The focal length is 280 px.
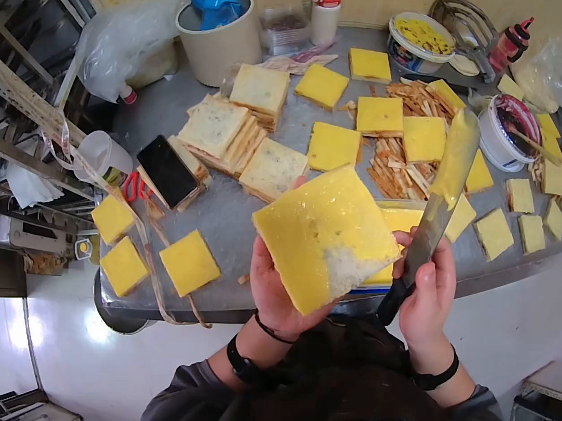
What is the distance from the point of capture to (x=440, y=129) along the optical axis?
0.54m

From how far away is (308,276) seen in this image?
24.2 cm

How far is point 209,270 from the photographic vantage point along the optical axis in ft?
1.78

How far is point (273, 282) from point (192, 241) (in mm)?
331

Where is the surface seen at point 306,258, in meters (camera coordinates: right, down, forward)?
(0.022, 0.044, 0.246)

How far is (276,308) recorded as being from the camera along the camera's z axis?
0.27 meters

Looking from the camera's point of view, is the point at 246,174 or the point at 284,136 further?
the point at 284,136

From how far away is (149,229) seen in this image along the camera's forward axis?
591mm

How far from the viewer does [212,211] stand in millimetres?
598

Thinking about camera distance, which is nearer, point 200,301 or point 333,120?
point 200,301

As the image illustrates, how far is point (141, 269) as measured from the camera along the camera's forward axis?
557 mm

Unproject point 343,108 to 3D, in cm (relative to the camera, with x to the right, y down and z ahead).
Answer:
(15.2, -25.3, 63.7)

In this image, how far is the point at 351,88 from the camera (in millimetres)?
664

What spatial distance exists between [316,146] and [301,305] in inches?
16.91

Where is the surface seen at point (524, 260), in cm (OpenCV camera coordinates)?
(67.2, 13.2, 52.9)

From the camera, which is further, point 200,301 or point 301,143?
point 301,143

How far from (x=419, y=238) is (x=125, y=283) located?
1.967 ft

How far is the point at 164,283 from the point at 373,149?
57.3 cm

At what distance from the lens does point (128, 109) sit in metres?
0.68

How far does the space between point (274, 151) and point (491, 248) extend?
22.58 inches

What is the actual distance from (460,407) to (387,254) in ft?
0.89
